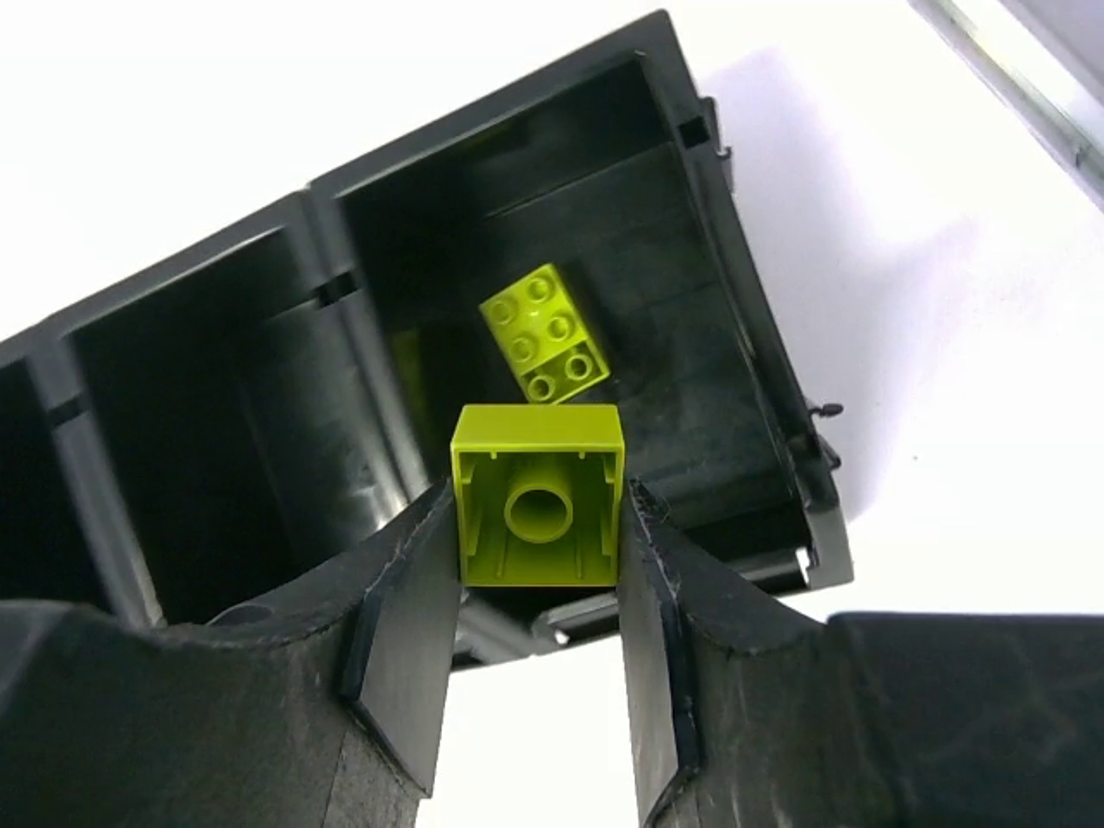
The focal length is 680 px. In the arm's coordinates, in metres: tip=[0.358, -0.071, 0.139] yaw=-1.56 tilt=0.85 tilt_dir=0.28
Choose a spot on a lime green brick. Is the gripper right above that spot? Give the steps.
Lime green brick: pixel (539, 495)
Going straight down, the gripper lands at: (541, 494)
Gap right in the image: about 0.002 m
Gap up in the image: about 0.001 m
Image right, in the arm's axes = (cos(yaw), sin(yaw)) = (cos(-1.56), sin(-1.56)) = (0.011, -1.000)
Image up, in the arm's axes = (-sin(yaw), cos(yaw)) = (1.000, 0.011)
Move = gap right * image right + gap up * image up = 0.002 * (0.011, -1.000) + 0.001 * (1.000, 0.011) = (0.001, -0.002) m
Target = tip + move = (0.358, -0.071) + (0.001, -0.002) = (0.359, -0.073) m
Distance to move = sqrt(0.001^2 + (-0.002)^2) = 0.002 m
Lined up (within 0.02 m)? 0.002 < 0.02, so yes
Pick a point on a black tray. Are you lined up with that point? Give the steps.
Black tray: pixel (742, 261)
Going straight down, the gripper lands at: (541, 494)
Gap right in the image: about 0.040 m
Gap up in the image: about 0.057 m
Image right, in the arm's axes = (cos(yaw), sin(yaw)) = (cos(-1.56), sin(-1.56)) = (0.011, -1.000)
Image up, in the arm's axes = (-sin(yaw), cos(yaw)) = (1.000, 0.011)
Move = gap right * image right + gap up * image up = 0.040 * (0.011, -1.000) + 0.057 * (1.000, 0.011) = (0.057, -0.039) m
Target = tip + move = (0.358, -0.071) + (0.057, -0.039) = (0.415, -0.110) m
Distance to move = sqrt(0.057^2 + (-0.039)^2) = 0.069 m
Lined up (within 0.02 m)? 0.069 >= 0.02, so no
